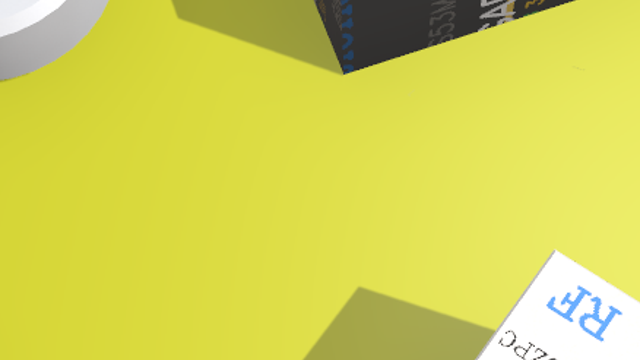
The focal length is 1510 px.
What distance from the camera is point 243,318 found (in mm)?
500

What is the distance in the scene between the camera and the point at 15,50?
0.52 metres

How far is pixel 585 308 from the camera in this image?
416mm

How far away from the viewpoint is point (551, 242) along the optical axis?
50.8cm

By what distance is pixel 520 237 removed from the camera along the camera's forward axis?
0.51 meters

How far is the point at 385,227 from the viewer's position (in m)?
0.51
